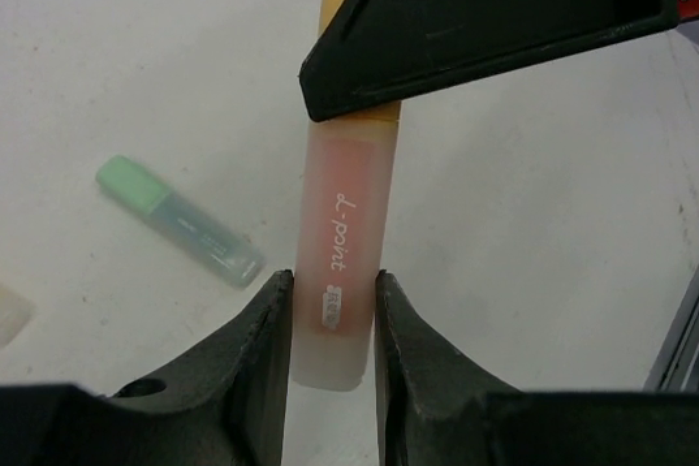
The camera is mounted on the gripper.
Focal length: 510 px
Q1. Does moving the mint pen at (219, 246) rightward, as the camera sees it, eat into the gap between it and the peach pen at (352, 149)?
Options: yes | no
A1. yes

Q2. When rendering a z-buffer whose values increase with distance from the camera, which has the smaller value, the mint pen at (219, 246) or the peach pen at (352, 149)?
Options: the mint pen | the peach pen
A2. the peach pen

Q3. If you stuck a marker halfway between the mint pen at (219, 246) and the peach pen at (352, 149), which side of the marker would the peach pen at (352, 149) be on, left or right?
Options: left | right
A3. right

Q4. A scanner reads this picture one horizontal line at a time, beginning with the top line. Which of the mint pen at (219, 246) or the peach pen at (352, 149) does it reach first?
Options: the peach pen | the mint pen
A4. the peach pen

Q5. If you index the photo as a matrix with rows counted from the top, does the peach pen at (352, 149) sit in an earlier row than the mint pen at (219, 246)?
Options: yes | no
A5. yes

